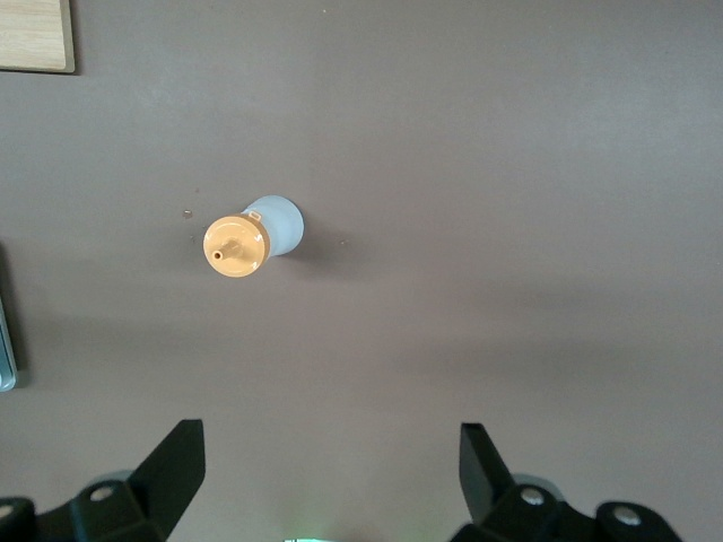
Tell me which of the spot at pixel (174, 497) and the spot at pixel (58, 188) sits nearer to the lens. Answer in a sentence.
The spot at pixel (174, 497) is closest.

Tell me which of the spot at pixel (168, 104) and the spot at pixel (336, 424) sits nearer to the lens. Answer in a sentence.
The spot at pixel (168, 104) is closest.

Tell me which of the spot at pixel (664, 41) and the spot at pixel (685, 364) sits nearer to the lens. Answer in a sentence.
The spot at pixel (664, 41) is closest.

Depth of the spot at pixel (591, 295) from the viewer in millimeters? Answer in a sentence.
I'd say 538 mm.

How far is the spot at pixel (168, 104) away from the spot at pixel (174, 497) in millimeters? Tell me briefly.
482 mm or so.

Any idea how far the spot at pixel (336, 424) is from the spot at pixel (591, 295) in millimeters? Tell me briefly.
Approximately 367 mm.

